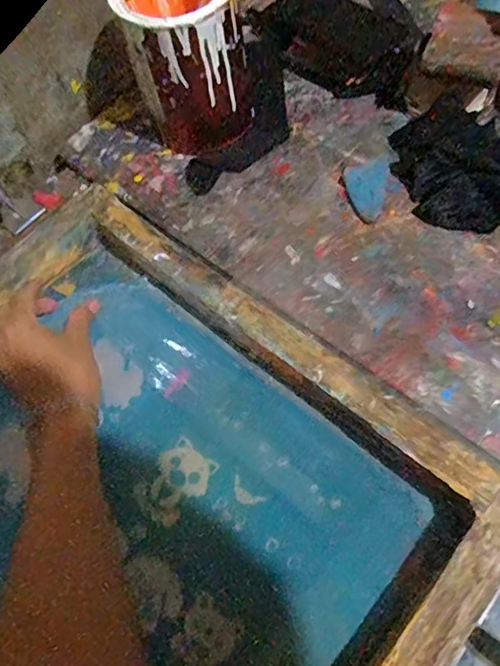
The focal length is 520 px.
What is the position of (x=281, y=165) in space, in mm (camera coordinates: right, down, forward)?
(32, -167, 529)

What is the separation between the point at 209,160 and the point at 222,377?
0.241 m

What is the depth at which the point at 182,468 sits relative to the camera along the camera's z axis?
1.291 ft

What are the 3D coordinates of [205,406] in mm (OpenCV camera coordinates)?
(-35, 59, 414)

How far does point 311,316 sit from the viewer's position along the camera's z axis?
1.467 feet

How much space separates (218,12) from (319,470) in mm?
374

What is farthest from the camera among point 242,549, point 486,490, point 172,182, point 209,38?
point 172,182

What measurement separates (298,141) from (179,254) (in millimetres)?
194

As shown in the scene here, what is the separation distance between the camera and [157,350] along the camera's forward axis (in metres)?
0.442

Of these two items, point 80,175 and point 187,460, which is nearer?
point 187,460

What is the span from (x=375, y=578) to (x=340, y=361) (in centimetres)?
15.2

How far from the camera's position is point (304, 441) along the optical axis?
0.395 m

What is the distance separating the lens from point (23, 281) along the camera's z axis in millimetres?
452

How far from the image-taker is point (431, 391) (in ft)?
1.306

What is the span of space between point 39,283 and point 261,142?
0.260 meters

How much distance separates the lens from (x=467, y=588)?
0.301m

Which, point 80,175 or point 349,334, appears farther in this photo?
point 80,175

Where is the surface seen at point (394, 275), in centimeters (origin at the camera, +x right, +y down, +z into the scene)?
(12.8, -5.0, 45.4)

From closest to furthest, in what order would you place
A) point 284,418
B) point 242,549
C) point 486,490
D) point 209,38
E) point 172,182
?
1. point 486,490
2. point 242,549
3. point 284,418
4. point 209,38
5. point 172,182

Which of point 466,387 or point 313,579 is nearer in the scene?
point 313,579

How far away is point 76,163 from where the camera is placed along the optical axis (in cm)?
55.1

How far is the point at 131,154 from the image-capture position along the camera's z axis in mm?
551

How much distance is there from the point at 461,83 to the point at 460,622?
451 millimetres
